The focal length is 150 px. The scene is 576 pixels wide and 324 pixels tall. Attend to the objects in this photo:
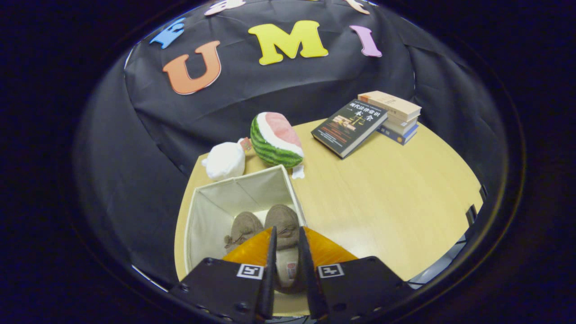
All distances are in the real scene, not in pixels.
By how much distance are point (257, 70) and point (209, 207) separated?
2.160 ft

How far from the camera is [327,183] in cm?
39.7

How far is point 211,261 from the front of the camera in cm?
6.0

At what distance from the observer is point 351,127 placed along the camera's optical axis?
46.0 cm

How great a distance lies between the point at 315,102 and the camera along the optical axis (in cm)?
69.0

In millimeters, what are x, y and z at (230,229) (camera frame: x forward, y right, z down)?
(295, -151, 183)

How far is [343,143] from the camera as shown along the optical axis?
444mm

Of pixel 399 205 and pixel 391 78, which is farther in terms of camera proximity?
pixel 391 78

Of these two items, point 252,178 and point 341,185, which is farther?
point 341,185

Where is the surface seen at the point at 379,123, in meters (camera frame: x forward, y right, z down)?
(0.425, 0.308, -0.162)

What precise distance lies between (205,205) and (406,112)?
68.8cm

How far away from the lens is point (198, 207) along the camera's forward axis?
228 mm

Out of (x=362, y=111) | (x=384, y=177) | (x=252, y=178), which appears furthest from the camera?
(x=362, y=111)

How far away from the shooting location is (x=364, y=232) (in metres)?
0.259

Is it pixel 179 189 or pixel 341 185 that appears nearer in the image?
pixel 341 185

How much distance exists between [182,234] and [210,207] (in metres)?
0.287

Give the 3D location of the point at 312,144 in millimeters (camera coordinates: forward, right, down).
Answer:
(553, 77, -88)

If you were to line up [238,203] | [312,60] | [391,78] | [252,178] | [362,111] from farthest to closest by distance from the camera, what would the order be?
[391,78], [312,60], [362,111], [238,203], [252,178]

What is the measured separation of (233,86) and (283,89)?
24.3cm

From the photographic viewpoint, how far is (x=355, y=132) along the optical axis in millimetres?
442

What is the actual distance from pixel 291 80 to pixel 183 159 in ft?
2.713

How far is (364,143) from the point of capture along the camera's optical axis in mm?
490

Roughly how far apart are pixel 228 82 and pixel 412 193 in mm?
860
